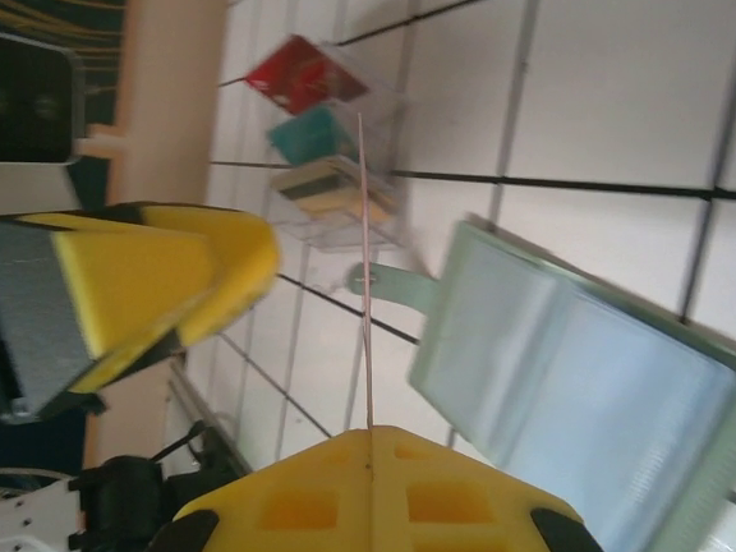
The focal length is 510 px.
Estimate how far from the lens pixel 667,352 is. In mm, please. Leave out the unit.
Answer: 188
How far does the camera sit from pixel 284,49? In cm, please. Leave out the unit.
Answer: 31.4
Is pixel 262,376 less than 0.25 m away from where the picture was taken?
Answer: no
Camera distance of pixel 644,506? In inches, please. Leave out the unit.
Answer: 7.5
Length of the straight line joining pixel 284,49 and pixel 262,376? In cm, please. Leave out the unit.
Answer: 30.3
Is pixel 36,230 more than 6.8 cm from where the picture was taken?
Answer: yes
